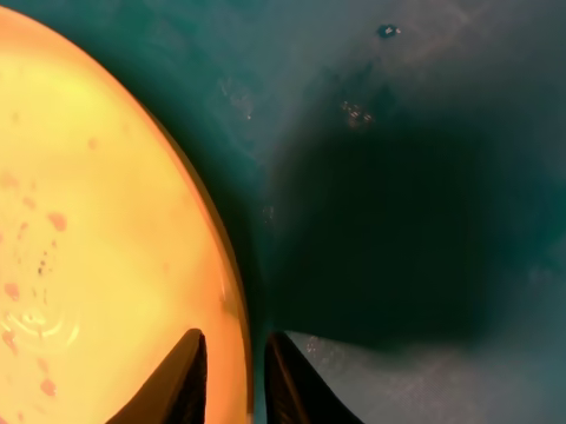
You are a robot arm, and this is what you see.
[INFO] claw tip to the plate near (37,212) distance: 8.0 centimeters
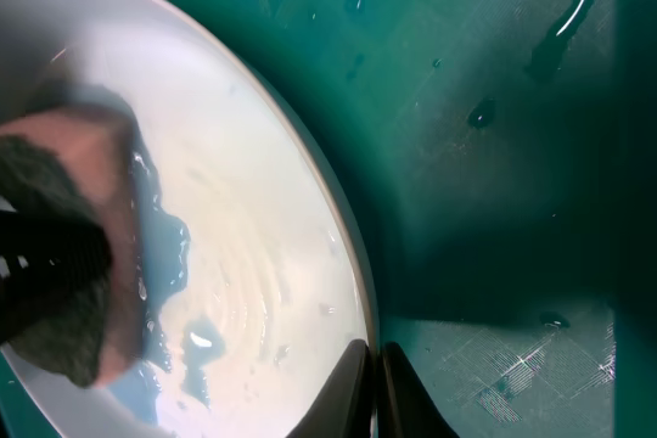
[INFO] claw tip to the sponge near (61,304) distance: 11.0 centimeters
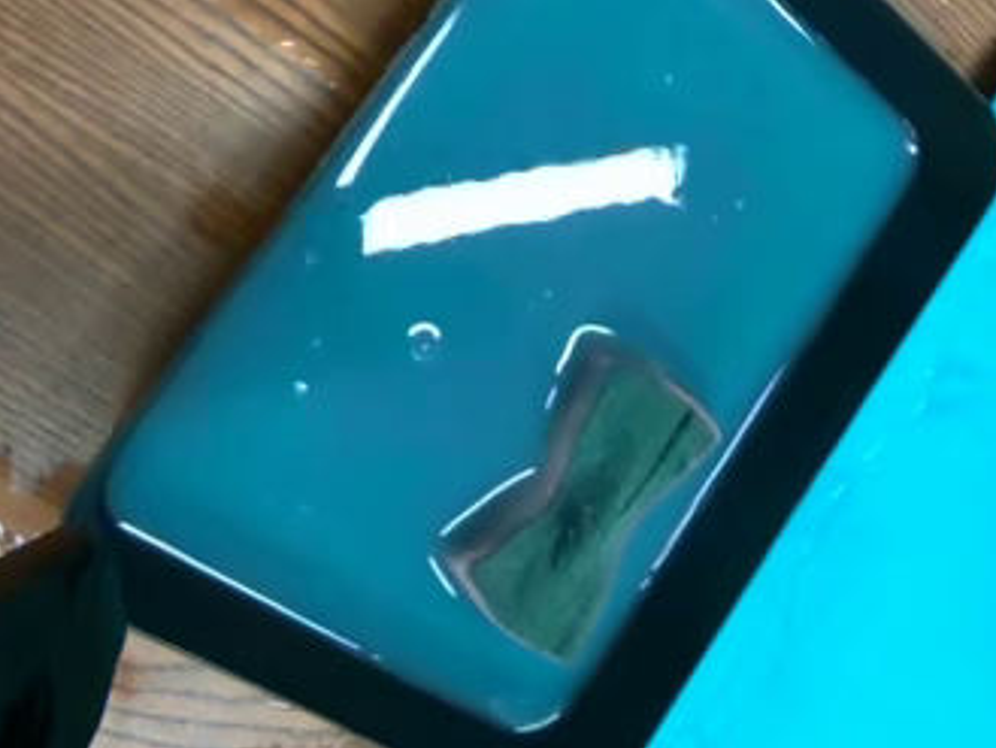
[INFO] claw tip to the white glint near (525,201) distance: 22.1 centimeters
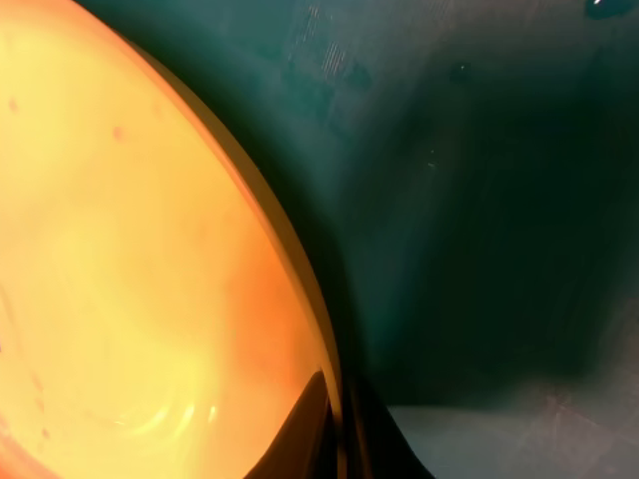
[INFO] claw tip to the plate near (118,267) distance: 6.4 centimeters
